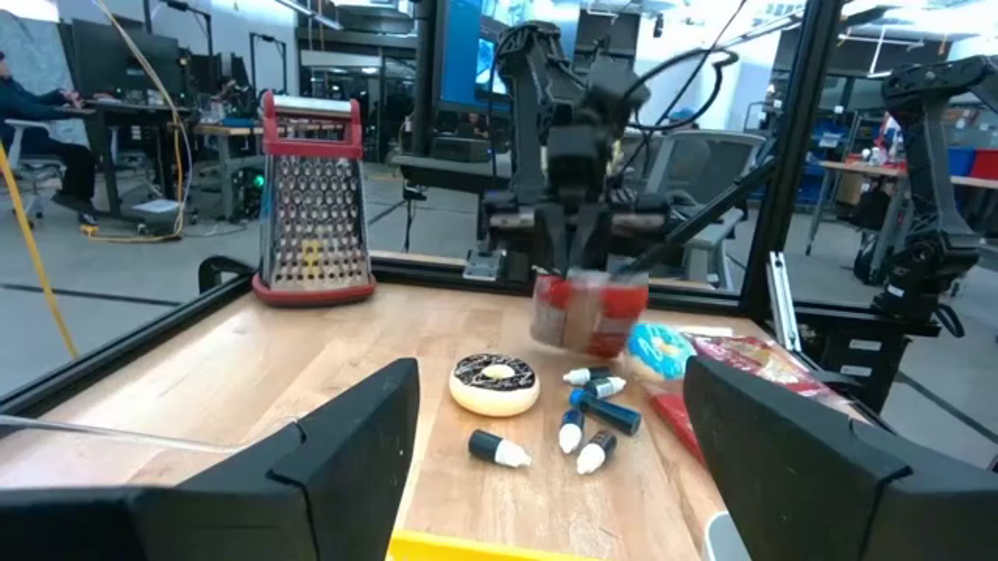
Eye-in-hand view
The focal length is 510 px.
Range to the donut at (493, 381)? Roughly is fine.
Approximately 45 cm.
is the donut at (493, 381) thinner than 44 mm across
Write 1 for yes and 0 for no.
0
